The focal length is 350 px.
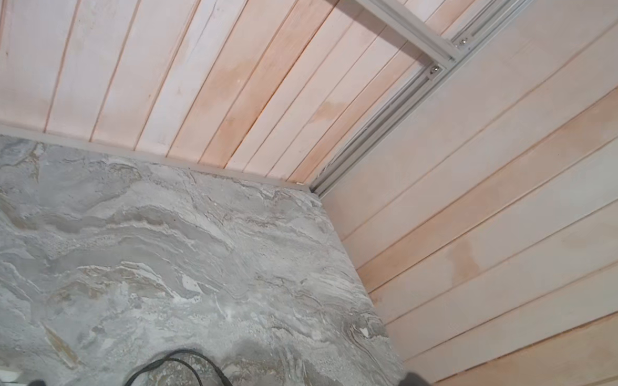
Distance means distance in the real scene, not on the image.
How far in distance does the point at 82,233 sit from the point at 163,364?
0.607 feet

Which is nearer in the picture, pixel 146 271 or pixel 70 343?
pixel 70 343

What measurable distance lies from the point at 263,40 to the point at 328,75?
0.17m

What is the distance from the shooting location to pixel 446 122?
30.62 inches

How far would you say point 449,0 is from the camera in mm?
682

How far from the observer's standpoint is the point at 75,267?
373mm

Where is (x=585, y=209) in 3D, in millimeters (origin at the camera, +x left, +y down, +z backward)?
(-398, 24, -651)

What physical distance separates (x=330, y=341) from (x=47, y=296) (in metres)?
0.44

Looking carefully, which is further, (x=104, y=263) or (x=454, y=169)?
(x=454, y=169)

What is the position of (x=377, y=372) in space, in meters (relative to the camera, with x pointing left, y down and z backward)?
(-0.107, 0.286, -0.649)

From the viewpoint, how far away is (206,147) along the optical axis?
0.67 meters

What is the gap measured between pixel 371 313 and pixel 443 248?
0.18 metres

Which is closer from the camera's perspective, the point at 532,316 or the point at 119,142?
the point at 119,142

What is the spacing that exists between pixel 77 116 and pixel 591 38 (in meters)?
0.80

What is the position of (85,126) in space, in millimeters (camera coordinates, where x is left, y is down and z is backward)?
(358, -100, -502)

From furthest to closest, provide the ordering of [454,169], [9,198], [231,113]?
1. [454,169]
2. [231,113]
3. [9,198]

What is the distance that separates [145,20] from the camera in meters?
0.44

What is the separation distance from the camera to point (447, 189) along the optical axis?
76.8cm

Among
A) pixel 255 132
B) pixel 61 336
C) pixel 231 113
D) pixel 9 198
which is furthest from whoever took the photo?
pixel 255 132

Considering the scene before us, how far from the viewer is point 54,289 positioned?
343mm

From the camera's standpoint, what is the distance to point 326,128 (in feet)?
2.63

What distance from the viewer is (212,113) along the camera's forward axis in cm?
61.4

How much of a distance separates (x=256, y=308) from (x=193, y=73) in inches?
14.15
